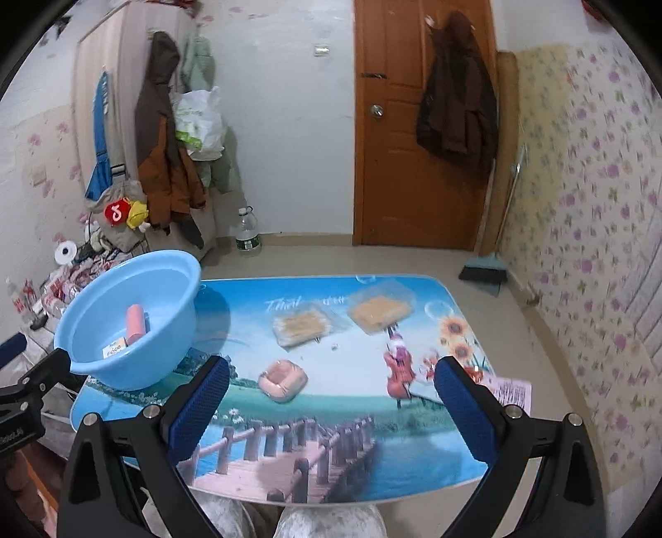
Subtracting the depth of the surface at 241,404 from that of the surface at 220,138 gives 77.6 cm.
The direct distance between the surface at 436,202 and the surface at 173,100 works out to 163.8 cm.
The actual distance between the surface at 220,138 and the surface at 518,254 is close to 177.1 cm.
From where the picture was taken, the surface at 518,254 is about 121.7 cm away.
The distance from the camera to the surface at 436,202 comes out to 150.5 cm.
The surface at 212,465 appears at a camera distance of 18.1 cm.
